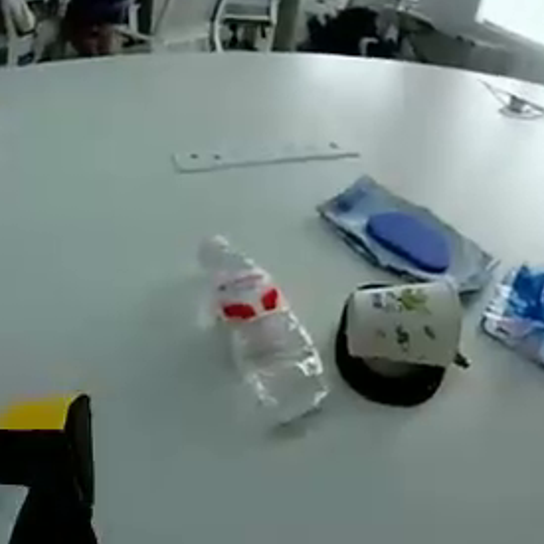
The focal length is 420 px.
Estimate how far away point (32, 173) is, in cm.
47.0
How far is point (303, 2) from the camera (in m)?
3.055
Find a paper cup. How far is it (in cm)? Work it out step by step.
Pixel: (410, 321)
Opposite edges: (400, 363), (407, 286)
Span in the image = √((407 − 400)² + (363 − 286)²) = 77 px
Actual span ≈ 6.0 cm
Distance from the camera = focal length × actual span ÷ span in the image = 420 × 6.0 ÷ 77 = 32.7 cm
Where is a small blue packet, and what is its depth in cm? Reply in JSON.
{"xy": [535, 301], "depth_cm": 42.1}
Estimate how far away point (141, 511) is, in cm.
20.6
